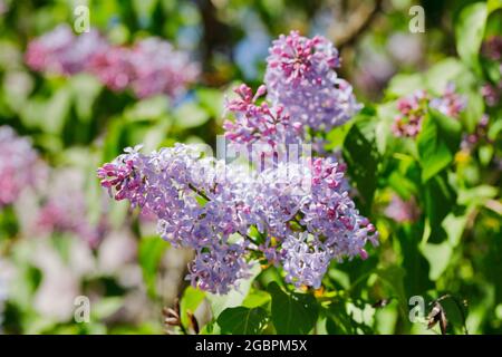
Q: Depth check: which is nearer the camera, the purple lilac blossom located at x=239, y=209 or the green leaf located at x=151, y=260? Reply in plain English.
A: Between the purple lilac blossom located at x=239, y=209 and the green leaf located at x=151, y=260, the one closer to the camera is the purple lilac blossom.
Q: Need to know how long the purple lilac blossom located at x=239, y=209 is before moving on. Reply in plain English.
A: Judging from the image, the purple lilac blossom located at x=239, y=209 is about 0.159m long.
